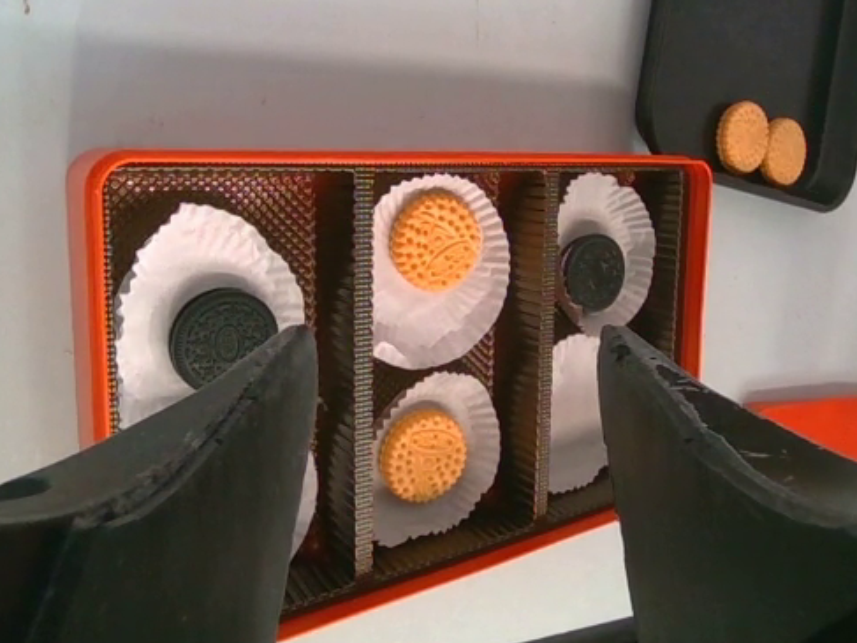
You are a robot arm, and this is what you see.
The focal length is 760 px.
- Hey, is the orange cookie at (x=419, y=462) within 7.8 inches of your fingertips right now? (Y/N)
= N
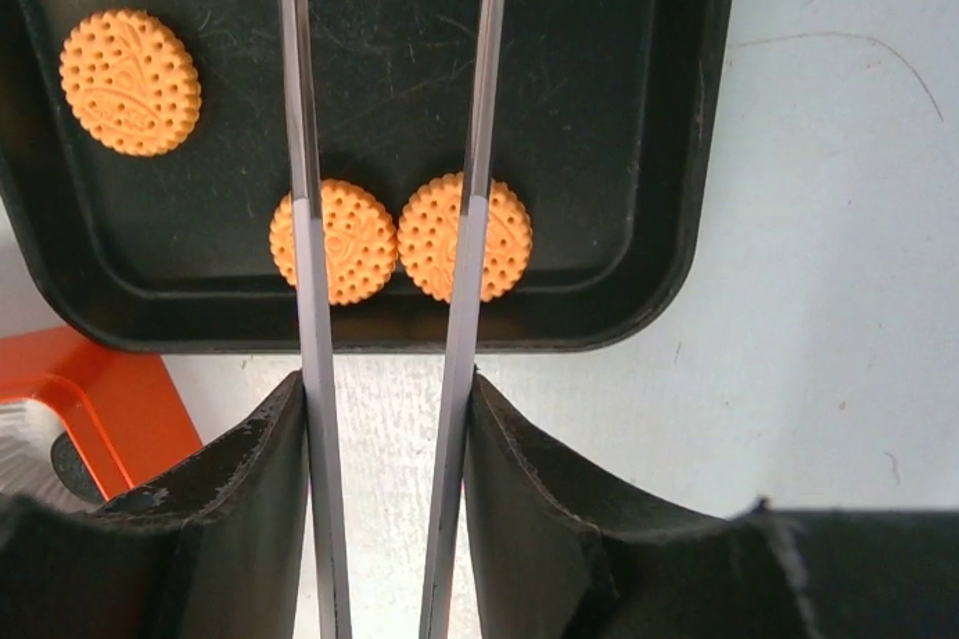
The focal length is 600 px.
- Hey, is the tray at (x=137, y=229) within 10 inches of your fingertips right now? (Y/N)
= Y
